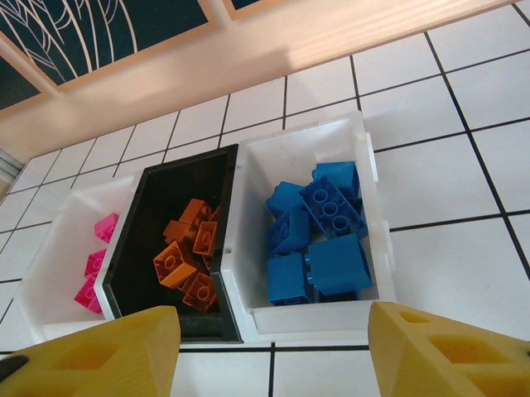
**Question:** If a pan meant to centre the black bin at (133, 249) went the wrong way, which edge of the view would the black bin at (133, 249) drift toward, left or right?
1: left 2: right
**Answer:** 1

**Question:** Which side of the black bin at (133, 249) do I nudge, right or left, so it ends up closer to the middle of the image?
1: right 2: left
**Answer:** 2

